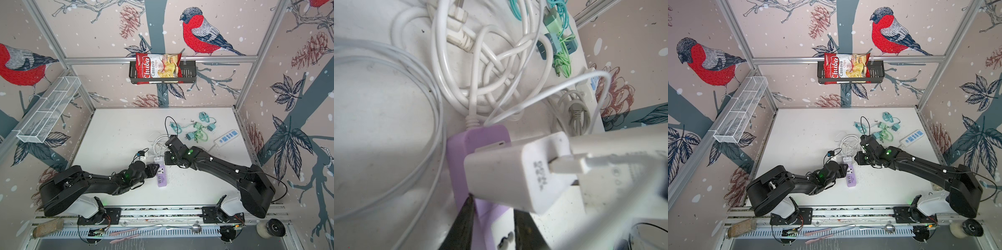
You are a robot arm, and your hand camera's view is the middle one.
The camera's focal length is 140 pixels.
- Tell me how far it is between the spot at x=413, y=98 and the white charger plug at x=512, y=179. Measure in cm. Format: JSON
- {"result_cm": 9.7}
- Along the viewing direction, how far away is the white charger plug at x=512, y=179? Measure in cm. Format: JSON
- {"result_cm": 6.4}
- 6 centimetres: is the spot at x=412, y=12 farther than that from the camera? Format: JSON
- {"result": true}
